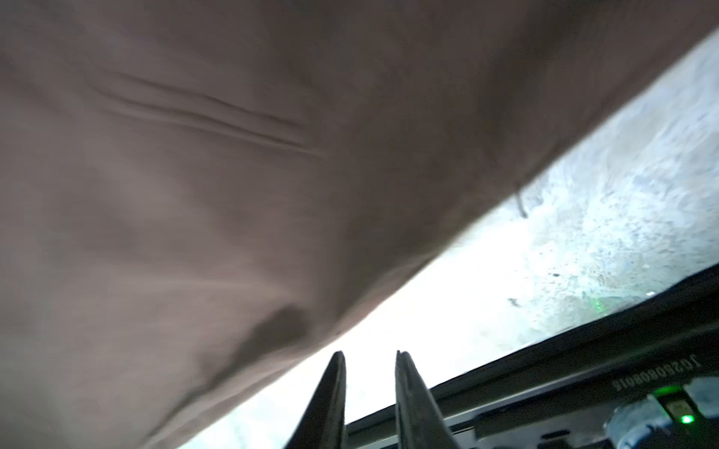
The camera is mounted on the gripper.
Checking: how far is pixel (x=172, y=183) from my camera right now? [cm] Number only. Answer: 10.5
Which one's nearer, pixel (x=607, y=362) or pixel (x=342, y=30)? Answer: pixel (x=342, y=30)
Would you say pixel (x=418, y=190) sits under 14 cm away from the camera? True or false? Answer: True.
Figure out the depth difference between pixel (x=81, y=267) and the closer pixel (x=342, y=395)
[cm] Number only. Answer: 3.6
